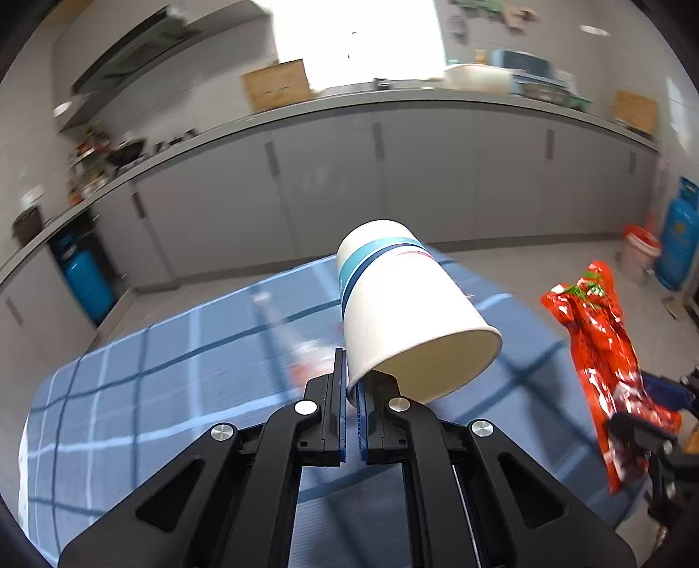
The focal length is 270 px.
i need the depth for the surface at (228, 272)
=> Looking through the camera, the surface at (228, 272) is about 52.9 inches away.
Give me the range from the camera to the surface at (319, 220).
=> The camera sees the surface at (319, 220) at a depth of 45.8 inches.
Work out how far the surface at (431, 211) is from the camera's viewpoint.
=> The camera sees the surface at (431, 211) at a depth of 44.1 inches.
The surface at (428, 224) is how far from the camera?
=> The surface at (428, 224) appears at a camera distance of 45.9 inches.
Can you tell how much farther the camera is from the surface at (201, 229) than from the surface at (485, 112)?
=> Taking the surface at (485, 112) as the reference, the surface at (201, 229) is farther away by 14.2 inches.
Quick sanity check: the surface at (516, 215) more than 60 inches out from the camera?
=> no
From the surface at (516, 215), how far is the surface at (485, 112)?
=> The surface at (516, 215) and the surface at (485, 112) sit about 20.7 inches from each other.
Please give distance of the surface at (428, 224) from the surface at (431, 211).
=> Going straight from the surface at (428, 224) to the surface at (431, 211) covers 2.7 inches.
